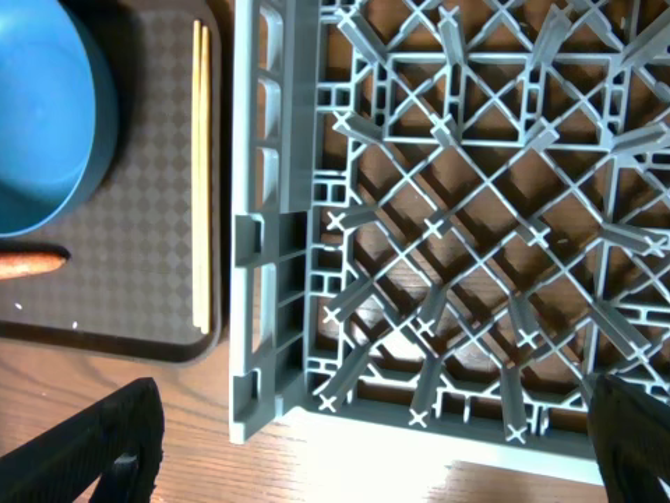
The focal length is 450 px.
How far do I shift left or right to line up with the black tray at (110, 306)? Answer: Left 0.241m.
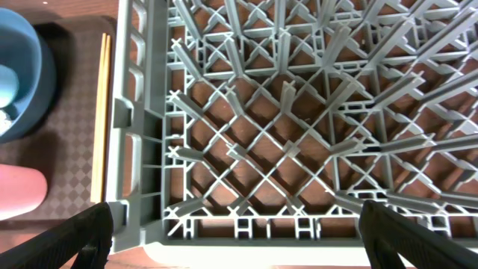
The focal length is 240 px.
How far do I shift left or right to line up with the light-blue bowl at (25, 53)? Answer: Left 0.323m.
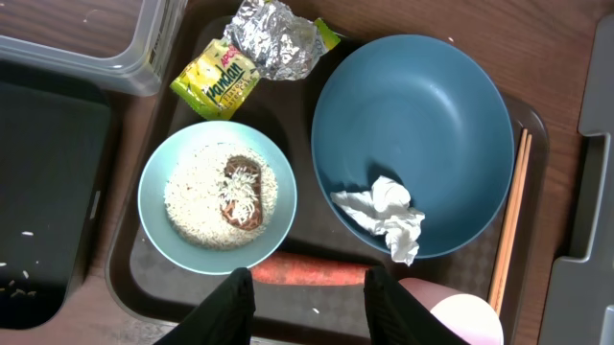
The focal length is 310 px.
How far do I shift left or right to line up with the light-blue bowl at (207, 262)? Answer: Left 0.081m.
